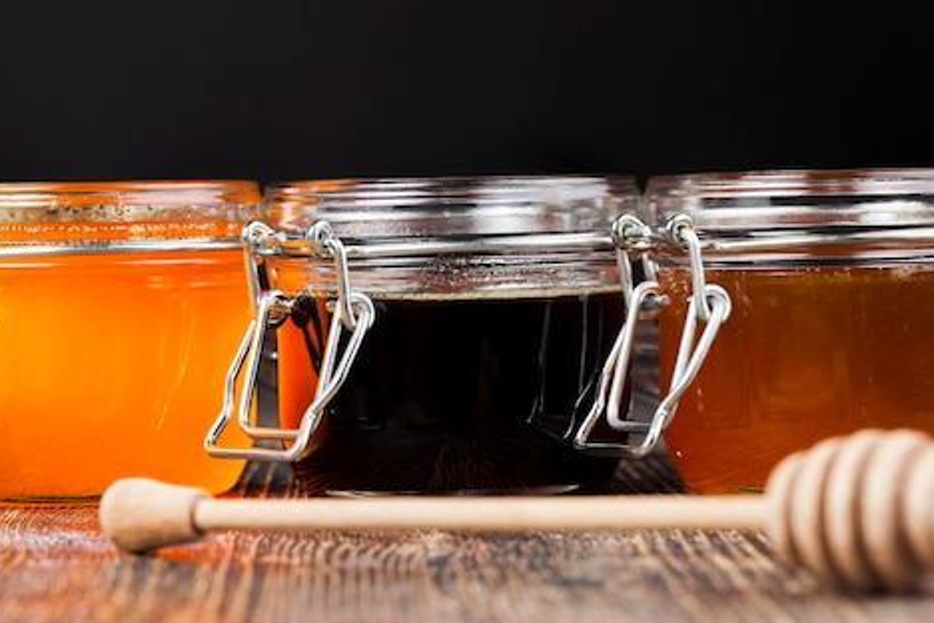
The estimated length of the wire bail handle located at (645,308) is 0.054 m.
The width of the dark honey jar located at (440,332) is 0.087 m.
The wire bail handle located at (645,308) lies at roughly 0.669 m from the camera.
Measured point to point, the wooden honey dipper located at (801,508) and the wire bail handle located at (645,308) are 0.138 m apart.
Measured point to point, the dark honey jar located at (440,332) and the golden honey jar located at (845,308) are 0.088 m apart.
